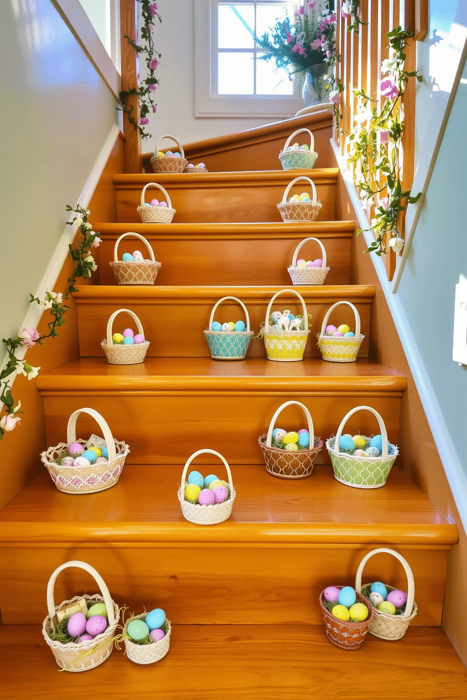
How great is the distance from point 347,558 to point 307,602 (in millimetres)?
131

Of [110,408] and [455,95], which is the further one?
[110,408]

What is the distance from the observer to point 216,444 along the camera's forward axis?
129 cm

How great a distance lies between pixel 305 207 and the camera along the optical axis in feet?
6.12

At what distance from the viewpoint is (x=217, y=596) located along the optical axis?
1.01 metres

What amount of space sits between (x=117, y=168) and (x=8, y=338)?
1.44m

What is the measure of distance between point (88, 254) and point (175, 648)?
116 cm

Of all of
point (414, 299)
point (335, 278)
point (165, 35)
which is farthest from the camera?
point (165, 35)

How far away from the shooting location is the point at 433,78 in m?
1.07

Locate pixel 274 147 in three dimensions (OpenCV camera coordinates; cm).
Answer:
(24, -120, 280)

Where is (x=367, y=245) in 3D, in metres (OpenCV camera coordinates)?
(0.45, -0.35, 1.60)

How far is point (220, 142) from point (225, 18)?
203cm

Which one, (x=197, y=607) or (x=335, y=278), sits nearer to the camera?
(x=197, y=607)

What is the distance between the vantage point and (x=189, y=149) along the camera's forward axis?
279 cm

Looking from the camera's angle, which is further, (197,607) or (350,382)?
(350,382)

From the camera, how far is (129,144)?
2398 mm

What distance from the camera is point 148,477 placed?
1202 mm

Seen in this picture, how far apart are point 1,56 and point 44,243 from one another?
17.9 inches

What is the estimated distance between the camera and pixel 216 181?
2092 millimetres

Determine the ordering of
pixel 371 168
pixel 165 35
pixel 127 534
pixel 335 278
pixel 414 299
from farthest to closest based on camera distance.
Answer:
pixel 165 35, pixel 335 278, pixel 371 168, pixel 414 299, pixel 127 534

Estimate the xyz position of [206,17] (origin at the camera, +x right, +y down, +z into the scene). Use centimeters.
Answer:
(-22, -275, 390)

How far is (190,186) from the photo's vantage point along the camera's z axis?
2.11m

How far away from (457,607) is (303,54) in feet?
11.8
